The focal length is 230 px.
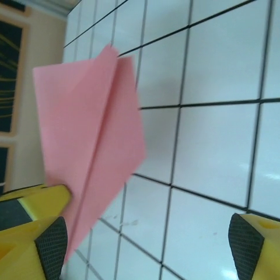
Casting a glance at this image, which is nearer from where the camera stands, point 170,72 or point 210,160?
point 210,160

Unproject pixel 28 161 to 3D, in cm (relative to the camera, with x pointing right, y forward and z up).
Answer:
(-33.3, 69.0, -6.6)

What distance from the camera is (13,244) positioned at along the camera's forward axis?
7.0 cm

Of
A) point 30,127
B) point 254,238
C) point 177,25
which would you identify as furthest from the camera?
point 30,127

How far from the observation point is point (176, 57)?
0.984 feet

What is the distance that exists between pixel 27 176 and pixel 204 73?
621 millimetres

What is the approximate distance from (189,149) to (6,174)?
0.597m

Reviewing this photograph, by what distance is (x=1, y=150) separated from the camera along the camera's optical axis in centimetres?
65.2

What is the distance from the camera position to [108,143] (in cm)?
20.7

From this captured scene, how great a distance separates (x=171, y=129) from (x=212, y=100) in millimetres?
67

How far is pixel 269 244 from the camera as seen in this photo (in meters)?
0.065

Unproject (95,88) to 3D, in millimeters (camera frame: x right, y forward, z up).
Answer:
(-38, 201, 45)

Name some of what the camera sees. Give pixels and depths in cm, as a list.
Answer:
- plane (93, 134): 20.3 cm

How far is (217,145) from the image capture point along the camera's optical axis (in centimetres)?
23.9

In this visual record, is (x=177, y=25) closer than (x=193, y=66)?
No

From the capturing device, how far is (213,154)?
242 millimetres

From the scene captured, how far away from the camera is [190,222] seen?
258mm
